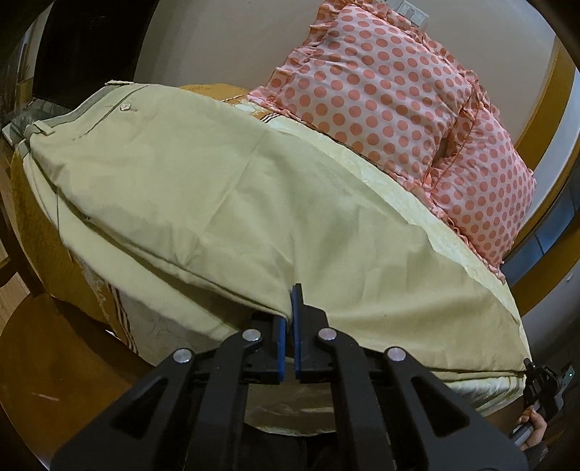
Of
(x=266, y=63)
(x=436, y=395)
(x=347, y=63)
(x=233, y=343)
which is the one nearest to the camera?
(x=436, y=395)

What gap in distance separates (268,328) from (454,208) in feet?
1.96

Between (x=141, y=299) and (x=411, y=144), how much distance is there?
561 millimetres

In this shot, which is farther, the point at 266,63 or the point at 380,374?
the point at 266,63

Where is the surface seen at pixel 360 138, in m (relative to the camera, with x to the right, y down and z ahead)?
(0.159, -0.221, 0.447)

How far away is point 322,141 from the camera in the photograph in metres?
0.41

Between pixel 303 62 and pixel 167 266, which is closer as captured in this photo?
pixel 167 266

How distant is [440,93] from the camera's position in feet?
1.22

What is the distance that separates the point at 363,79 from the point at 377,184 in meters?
0.26

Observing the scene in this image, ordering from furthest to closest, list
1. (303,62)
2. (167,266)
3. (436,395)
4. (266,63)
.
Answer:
(266,63)
(303,62)
(167,266)
(436,395)

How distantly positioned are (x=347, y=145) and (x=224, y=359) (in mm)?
496

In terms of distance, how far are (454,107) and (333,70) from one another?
33.5cm

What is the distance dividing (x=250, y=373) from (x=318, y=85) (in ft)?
1.70

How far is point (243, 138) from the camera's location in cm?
18.1

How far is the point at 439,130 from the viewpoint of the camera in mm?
418

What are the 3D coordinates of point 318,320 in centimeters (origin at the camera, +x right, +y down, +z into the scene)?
(1.2, 3.6, 9.1)

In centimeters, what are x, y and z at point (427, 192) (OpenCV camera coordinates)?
(35.3, -11.4, 48.2)

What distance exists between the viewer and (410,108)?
397 millimetres

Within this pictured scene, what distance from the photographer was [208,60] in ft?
1.65

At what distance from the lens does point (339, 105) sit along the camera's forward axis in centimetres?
41.8

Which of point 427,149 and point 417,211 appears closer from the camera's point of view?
point 417,211

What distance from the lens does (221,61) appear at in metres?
0.50

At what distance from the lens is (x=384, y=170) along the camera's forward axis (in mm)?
473
